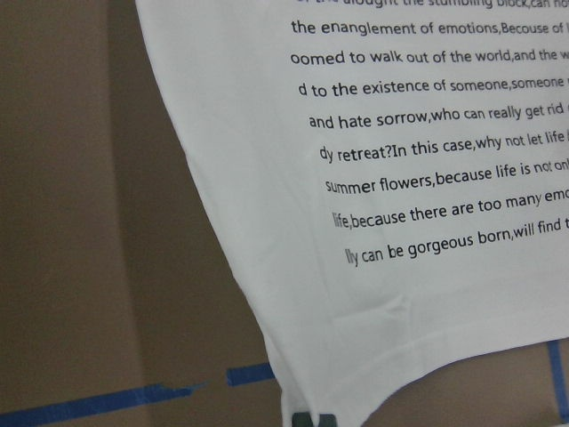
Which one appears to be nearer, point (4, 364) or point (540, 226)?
point (4, 364)

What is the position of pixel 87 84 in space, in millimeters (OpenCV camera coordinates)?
(-118, -78, 247)

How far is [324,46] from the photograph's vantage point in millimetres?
268

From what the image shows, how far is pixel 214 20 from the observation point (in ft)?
0.831

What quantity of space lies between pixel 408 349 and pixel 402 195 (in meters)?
0.097

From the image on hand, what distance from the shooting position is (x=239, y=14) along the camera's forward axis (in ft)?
0.850

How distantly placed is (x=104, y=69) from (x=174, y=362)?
17.9cm

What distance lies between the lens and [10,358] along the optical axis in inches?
8.75

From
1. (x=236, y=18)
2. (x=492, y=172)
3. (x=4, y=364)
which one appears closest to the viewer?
(x=4, y=364)

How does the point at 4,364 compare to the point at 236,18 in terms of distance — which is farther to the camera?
the point at 236,18

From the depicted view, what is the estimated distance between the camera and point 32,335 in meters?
0.225

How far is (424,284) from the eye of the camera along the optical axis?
26.3cm

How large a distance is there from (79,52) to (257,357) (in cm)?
21.2

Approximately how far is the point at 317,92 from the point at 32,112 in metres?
0.170

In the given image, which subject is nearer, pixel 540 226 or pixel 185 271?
pixel 185 271

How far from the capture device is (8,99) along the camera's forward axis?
23.8 cm

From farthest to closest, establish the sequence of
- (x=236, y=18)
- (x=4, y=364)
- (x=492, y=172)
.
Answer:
(x=492, y=172), (x=236, y=18), (x=4, y=364)

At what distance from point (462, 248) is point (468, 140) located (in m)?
0.072

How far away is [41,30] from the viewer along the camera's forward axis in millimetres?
245

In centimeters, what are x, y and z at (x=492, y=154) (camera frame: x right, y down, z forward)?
(14.0, -4.2, 28.0)

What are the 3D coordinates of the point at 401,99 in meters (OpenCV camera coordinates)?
(0.077, -0.077, 0.272)

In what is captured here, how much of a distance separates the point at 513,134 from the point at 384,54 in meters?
0.105

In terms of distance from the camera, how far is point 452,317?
26.8cm
